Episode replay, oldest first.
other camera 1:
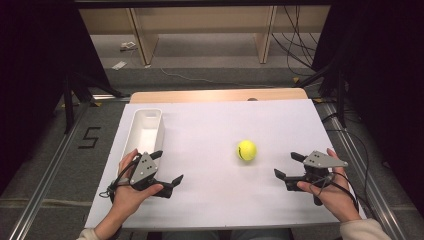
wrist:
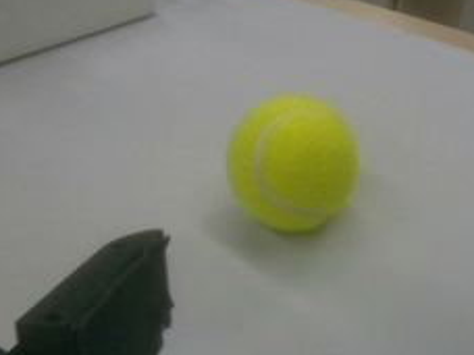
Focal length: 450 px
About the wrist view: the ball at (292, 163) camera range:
0.200m.
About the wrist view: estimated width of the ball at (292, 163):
0.062m.
